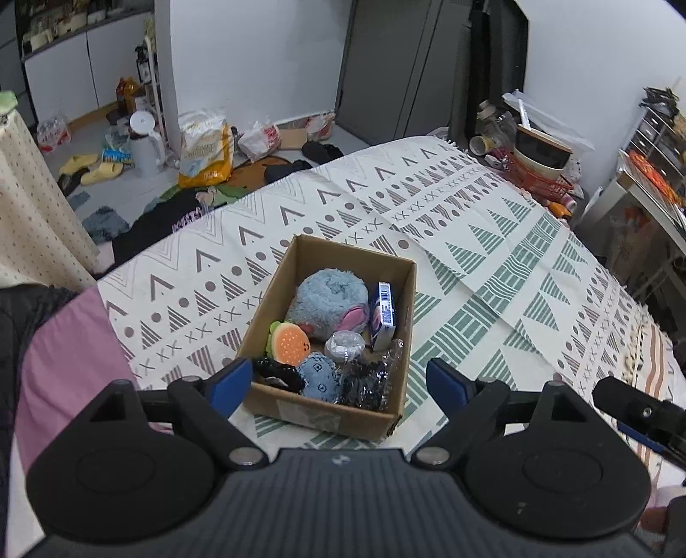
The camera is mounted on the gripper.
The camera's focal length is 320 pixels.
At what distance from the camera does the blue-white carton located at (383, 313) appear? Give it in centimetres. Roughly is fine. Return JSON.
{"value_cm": 36}
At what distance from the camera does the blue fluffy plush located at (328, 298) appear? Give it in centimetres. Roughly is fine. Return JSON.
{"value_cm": 36}
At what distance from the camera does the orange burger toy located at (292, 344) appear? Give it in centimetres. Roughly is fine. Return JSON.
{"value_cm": 34}
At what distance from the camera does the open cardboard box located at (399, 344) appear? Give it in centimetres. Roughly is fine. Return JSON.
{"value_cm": 30}
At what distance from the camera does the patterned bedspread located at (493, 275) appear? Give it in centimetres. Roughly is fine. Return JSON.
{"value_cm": 50}
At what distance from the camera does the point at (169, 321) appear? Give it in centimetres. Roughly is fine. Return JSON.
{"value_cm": 39}
